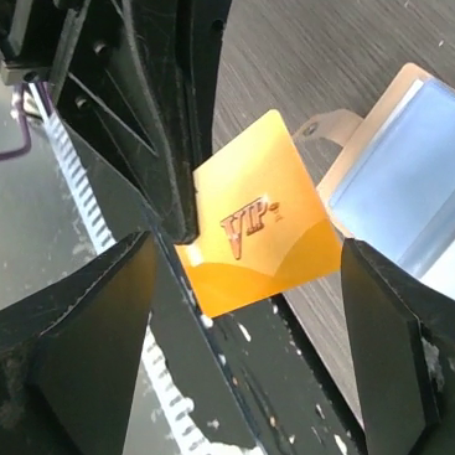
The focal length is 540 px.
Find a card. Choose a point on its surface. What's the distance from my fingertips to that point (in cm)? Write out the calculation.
Where the fingertips would meet: pixel (242, 245), depth ~ 14.9 cm
Card: pixel (267, 247), depth ~ 18.4 cm
Ahead = object depth - fingertip depth = 18.4 - 14.9 = 3.5 cm
Right of the fingertips ~ 0.8 cm
Down from the fingertips ~ 0.5 cm
Straight-line distance = sqrt(ahead**2 + right**2 + down**2) = sqrt(3.5**2 + 0.8**2 + 0.5**2) = 3.6 cm
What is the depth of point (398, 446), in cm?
8.9
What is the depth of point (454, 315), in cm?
8.7
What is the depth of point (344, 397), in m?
0.316
